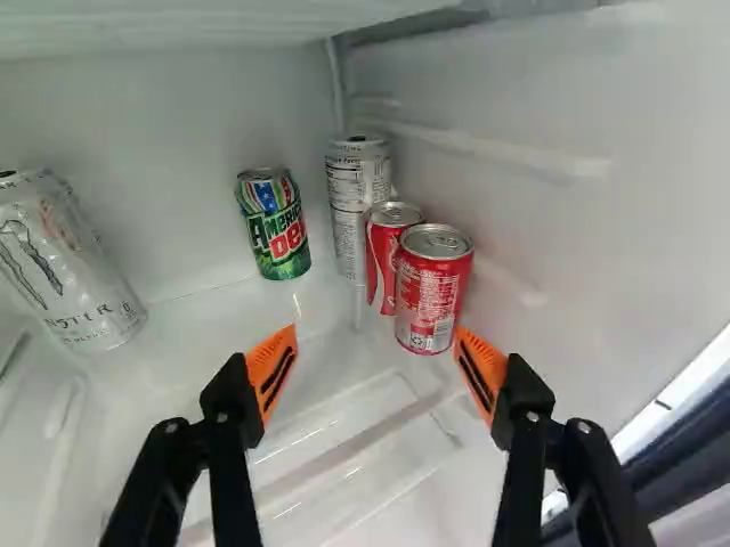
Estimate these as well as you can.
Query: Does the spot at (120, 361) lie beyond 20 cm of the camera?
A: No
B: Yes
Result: B: Yes
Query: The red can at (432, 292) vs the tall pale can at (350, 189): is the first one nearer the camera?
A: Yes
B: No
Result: A: Yes
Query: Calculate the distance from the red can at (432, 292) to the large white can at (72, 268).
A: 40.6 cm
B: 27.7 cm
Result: B: 27.7 cm
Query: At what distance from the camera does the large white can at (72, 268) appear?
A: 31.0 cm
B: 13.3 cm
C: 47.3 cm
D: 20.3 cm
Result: D: 20.3 cm
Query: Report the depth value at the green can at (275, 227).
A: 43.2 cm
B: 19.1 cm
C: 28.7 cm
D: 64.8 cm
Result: C: 28.7 cm
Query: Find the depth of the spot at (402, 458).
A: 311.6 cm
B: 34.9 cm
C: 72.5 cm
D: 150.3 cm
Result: B: 34.9 cm
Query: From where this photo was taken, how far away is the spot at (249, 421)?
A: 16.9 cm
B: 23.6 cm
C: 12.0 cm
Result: C: 12.0 cm
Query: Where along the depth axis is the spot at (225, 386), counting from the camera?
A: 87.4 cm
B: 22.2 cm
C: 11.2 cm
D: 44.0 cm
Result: C: 11.2 cm
